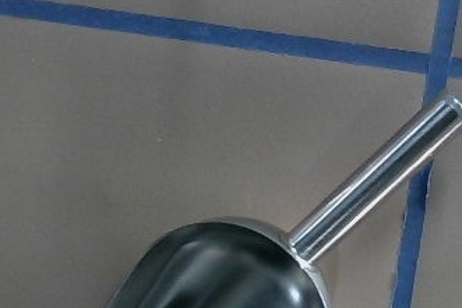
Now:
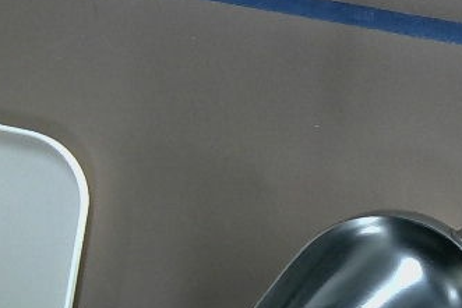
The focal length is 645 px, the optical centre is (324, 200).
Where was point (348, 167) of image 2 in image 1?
[193, 179]
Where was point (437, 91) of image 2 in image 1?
[274, 101]
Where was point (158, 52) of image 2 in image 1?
out of view
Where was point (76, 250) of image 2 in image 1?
out of view
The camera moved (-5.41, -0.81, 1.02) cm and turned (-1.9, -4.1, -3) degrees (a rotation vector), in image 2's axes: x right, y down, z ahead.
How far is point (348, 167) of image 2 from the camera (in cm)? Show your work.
In image 1: (193, 179)
Lens distortion: small
Without the rotation = (193, 179) rotated by (1.9, 4.1, 3) degrees = (242, 152)
Parallax in x = 242 - 348 = -106 px
Pixels from centre = 242 - 324 = -82 px
Depth = (focal length × move right - pixels from centre × move ahead) / parallax = (645 × (-5.41) - (-82) × 1.02) / (-106) = (-3489.45 - (-83.64)) / (-106) = -3405.81 / (-106) = 32.1 cm
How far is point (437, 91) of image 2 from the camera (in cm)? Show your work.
In image 1: (274, 101)
Lens distortion: small
Without the rotation = (274, 101) rotated by (1.9, 4.1, 3) degrees = (326, 78)
Parallax in x = 326 - 437 = -111 px
Pixels from centre = 326 - 324 = 2 px
Depth = (focal length × move right - pixels from centre × move ahead) / parallax = (645 × (-5.41) - 2 × 1.02) / (-111) = (-3489.45 - 2.04) / (-111) = -3491.49 / (-111) = 31.5 cm
